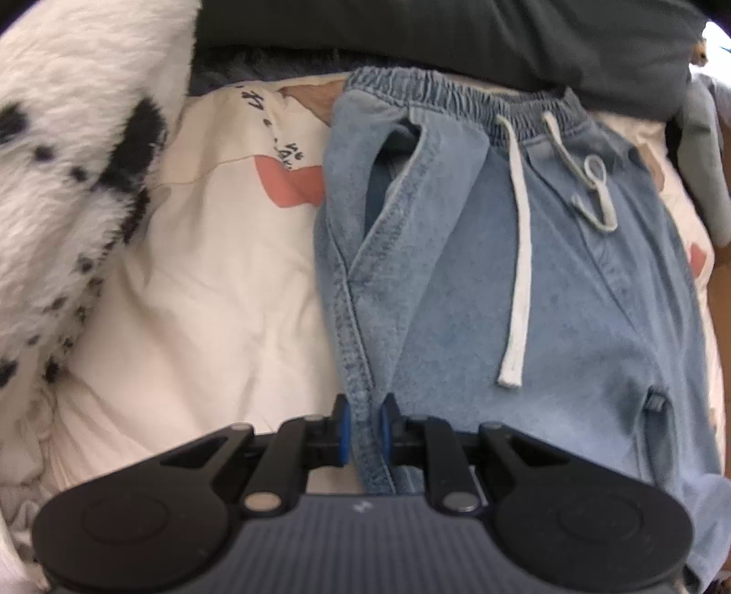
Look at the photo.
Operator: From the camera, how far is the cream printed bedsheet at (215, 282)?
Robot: around 0.157 m
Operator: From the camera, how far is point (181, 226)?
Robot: around 0.159 m
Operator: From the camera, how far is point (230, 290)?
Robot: around 0.160 m
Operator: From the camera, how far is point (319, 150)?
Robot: around 0.206 m
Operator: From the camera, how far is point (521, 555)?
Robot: around 0.041 m
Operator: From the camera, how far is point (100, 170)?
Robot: around 0.078 m
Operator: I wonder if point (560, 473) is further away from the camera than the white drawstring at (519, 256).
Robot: no
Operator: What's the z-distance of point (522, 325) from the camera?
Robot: around 0.206 m
